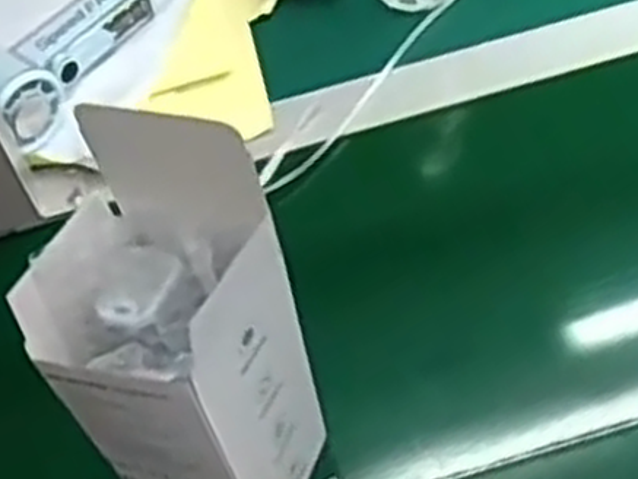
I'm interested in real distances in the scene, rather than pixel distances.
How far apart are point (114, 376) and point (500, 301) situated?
0.847 m

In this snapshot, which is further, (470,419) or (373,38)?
(470,419)

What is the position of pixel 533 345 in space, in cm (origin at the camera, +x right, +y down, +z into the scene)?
(24.0, 11.8, 126.9)

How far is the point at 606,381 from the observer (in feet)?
4.191

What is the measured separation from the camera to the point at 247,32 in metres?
0.765

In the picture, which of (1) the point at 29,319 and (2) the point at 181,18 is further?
(2) the point at 181,18

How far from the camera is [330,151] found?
0.708 metres

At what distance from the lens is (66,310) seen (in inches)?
18.09

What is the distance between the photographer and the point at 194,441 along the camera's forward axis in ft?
1.569

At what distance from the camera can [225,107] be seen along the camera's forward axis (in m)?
0.730

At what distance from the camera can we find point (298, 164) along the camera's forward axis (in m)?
0.712

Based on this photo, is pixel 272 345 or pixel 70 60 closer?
pixel 272 345

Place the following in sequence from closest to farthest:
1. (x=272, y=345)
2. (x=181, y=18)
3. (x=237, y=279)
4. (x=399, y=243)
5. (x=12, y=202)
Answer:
(x=237, y=279), (x=272, y=345), (x=12, y=202), (x=181, y=18), (x=399, y=243)

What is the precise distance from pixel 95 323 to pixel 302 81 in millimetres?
370

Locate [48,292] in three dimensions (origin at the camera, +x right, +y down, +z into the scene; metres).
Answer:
(-0.108, 0.021, 0.454)

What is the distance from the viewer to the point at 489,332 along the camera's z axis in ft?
4.157

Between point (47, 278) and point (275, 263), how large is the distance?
0.300 feet

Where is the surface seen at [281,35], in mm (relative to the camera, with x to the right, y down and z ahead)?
(-27, -145, 799)

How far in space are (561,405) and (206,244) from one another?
36.42 inches

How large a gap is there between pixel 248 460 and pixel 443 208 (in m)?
0.735

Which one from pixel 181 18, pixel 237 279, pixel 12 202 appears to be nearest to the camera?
pixel 237 279

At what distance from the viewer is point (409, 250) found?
1260mm

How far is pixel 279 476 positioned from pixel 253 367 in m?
0.078
